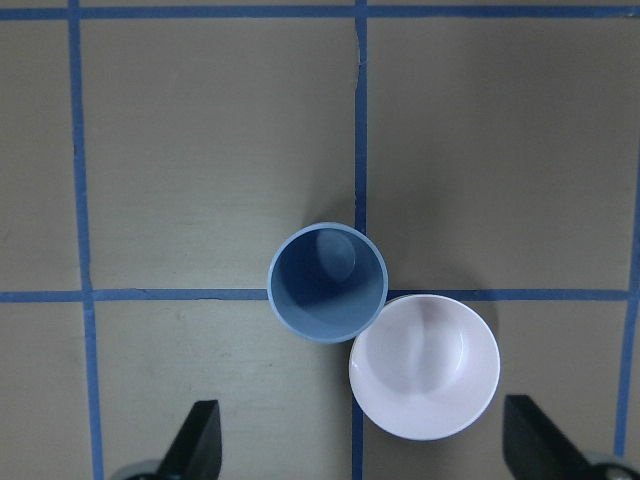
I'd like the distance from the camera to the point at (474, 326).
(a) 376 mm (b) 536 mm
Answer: a
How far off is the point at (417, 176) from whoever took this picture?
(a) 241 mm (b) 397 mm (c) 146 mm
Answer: b
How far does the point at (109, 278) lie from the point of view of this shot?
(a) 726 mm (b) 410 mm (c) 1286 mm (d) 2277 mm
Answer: b
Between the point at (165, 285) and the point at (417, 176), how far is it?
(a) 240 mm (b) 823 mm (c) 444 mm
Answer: a
